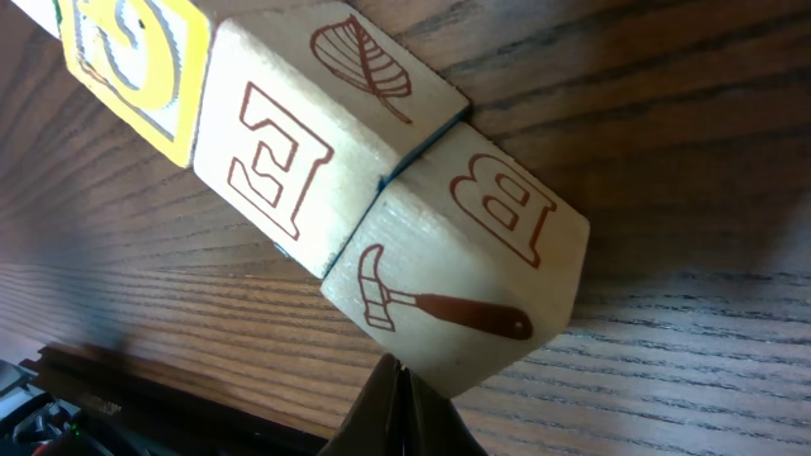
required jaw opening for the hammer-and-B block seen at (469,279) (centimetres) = 3.1
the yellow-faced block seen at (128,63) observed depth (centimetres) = 6.3
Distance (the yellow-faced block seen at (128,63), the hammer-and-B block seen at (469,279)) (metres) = 0.062
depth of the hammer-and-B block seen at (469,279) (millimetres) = 57
